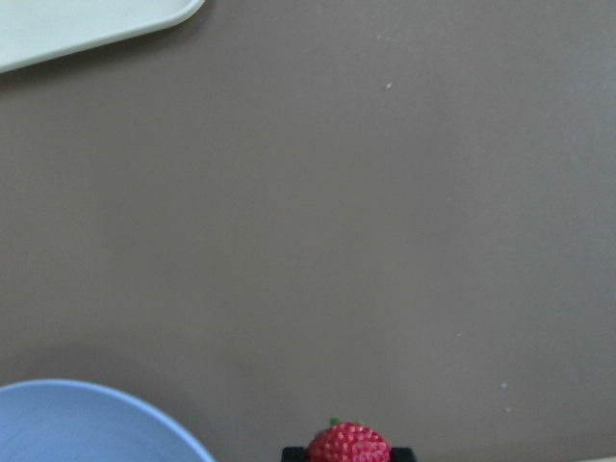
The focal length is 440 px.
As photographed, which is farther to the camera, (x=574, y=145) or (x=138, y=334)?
(x=138, y=334)

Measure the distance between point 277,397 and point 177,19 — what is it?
9.10 inches

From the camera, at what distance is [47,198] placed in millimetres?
275

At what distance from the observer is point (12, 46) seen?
279mm

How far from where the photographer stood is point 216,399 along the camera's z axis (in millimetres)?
260

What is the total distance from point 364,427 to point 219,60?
8.40 inches

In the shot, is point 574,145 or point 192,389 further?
point 192,389

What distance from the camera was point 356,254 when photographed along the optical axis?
251mm

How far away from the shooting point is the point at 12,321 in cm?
27.7

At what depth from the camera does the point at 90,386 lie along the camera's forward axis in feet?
0.808

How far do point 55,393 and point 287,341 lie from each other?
0.134 m

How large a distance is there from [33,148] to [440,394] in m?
0.285

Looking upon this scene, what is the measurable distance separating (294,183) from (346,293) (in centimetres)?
7.0

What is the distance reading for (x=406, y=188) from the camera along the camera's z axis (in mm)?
248

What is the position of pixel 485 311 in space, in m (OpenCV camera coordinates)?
(0.097, 0.045, 0.242)

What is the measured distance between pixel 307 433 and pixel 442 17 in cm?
24.7

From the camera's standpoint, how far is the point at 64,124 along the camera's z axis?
0.275 m

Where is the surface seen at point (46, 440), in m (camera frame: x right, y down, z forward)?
(-0.156, 0.126, 0.264)

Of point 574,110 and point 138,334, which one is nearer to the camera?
point 574,110

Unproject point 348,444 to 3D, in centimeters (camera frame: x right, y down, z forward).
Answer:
(1.3, 7.0, 14.5)

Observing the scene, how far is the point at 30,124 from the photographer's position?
27.8cm
